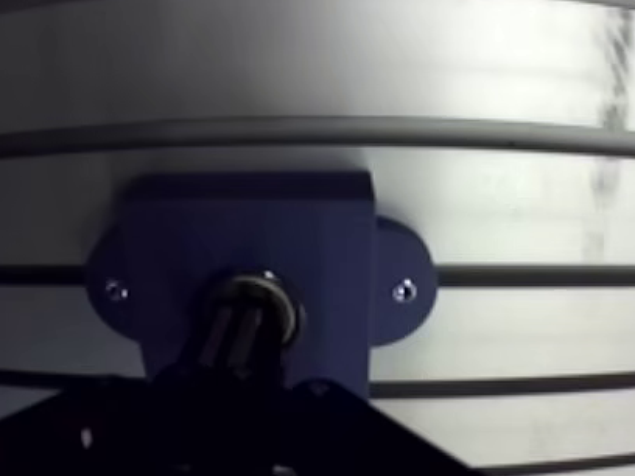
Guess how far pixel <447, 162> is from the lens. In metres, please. 0.183 metres.
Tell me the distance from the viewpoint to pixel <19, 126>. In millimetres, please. 180 millimetres.
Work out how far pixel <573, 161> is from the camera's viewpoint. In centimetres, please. 18.1 centimetres.
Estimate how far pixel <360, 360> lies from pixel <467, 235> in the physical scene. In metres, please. 0.054 metres.
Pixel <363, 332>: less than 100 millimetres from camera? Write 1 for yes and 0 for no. 0
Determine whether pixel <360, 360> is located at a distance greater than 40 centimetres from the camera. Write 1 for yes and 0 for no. 0
